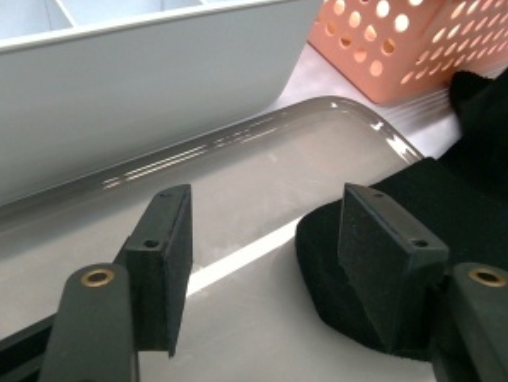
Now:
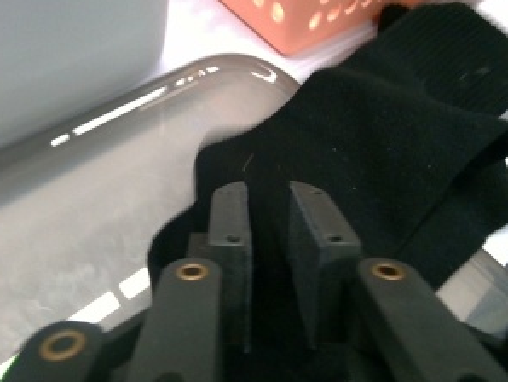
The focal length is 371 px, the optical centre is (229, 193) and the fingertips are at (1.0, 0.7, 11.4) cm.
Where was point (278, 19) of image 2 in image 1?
[376, 74]
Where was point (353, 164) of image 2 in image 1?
[427, 183]
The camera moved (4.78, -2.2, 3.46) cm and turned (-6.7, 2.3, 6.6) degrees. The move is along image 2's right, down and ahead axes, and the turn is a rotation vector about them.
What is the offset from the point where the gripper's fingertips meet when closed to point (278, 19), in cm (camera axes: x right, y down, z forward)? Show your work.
In image 1: (376, 74)
Lens distortion: small
Corrected for the turn = (376, 74) rotated by (6.7, -2.3, -6.6) degrees = (348, 10)
Parallax in x = 348 − 278 = 70 px
Pixels from centre = 348 − 229 = 119 px
Depth = (focal length × move right − pixels from centre × move ahead) / parallax = (371 × 4.78 − 119 × 3.46) / 70 = (1773.38 − 411.74) / 70 = 1361.64 / 70 = 19.5 cm
Right of the camera = (x − centre x) × depth / focal length = (278 − 229) × 19.5 / 371 = 2.6 cm
Down from the camera = (y − centre y) × depth / focal length = (19 − 193) × 19.5 / 371 = -9.1 cm
From the fingertips = (right, down, depth) − fingertips = (2.6, -9.1, 19.5) − (1.0, 0.7, 11.4) = (1.6, -9.8, 8.1) cm
Between the fingers? no
